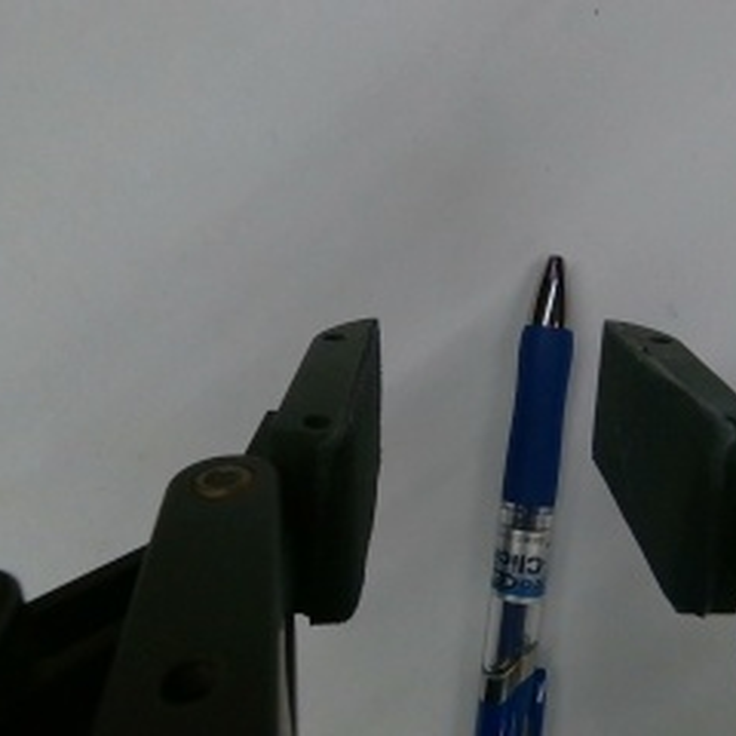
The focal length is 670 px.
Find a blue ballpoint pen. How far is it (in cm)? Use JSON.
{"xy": [504, 645], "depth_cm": 14.4}
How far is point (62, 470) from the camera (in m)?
0.17
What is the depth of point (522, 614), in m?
0.14
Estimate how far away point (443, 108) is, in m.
0.16
